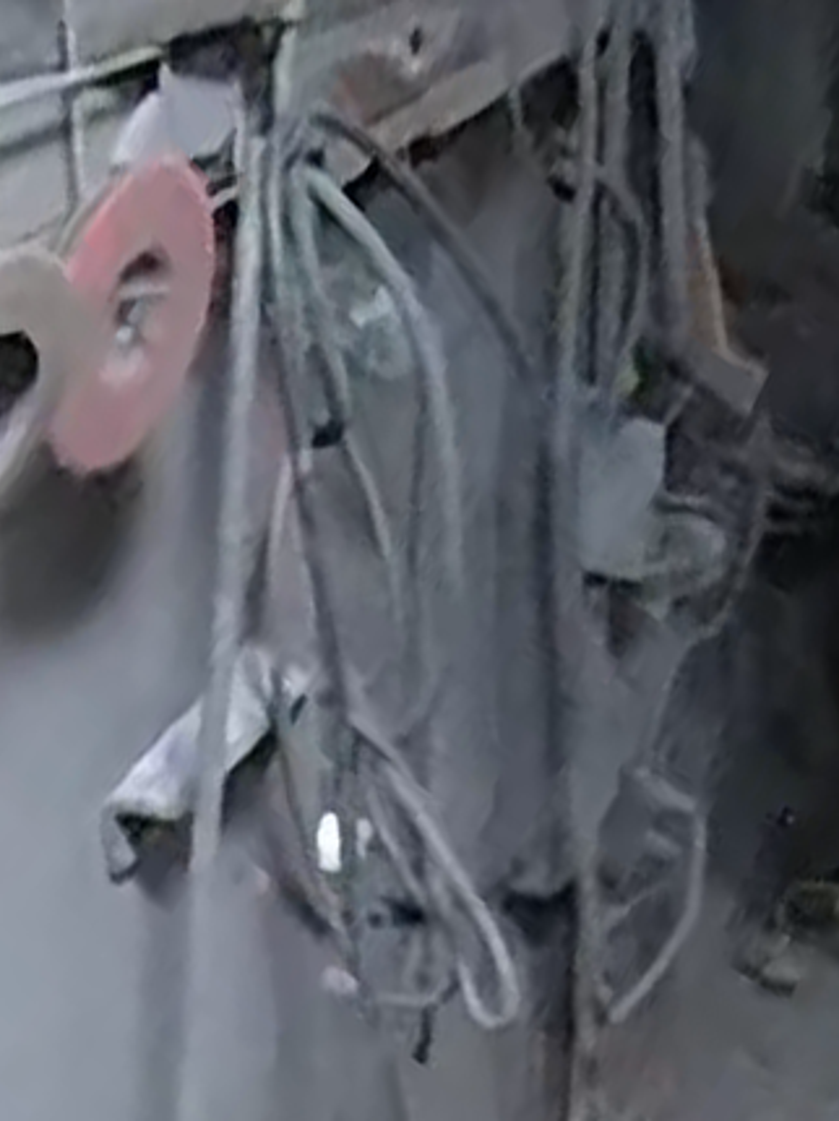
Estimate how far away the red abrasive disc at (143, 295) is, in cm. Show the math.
Edges: (149, 159), (122, 462)
Physical size ≈ 9.0 cm
Size in pixels = √((149 − 122)² + (462 − 159)²) = 304 px
Focal length ≈ 2060 px
Depth = focal length × physical size ÷ size in pixels = 2060 × 9.0 ÷ 304 = 61.0 cm
